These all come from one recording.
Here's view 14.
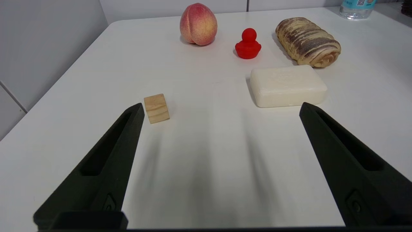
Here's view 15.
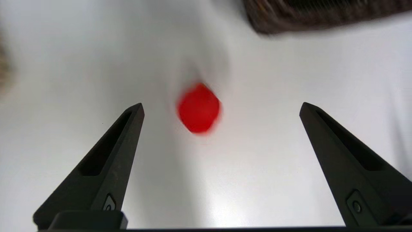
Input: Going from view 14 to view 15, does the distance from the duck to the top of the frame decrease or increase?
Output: increase
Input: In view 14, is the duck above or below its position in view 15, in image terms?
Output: above
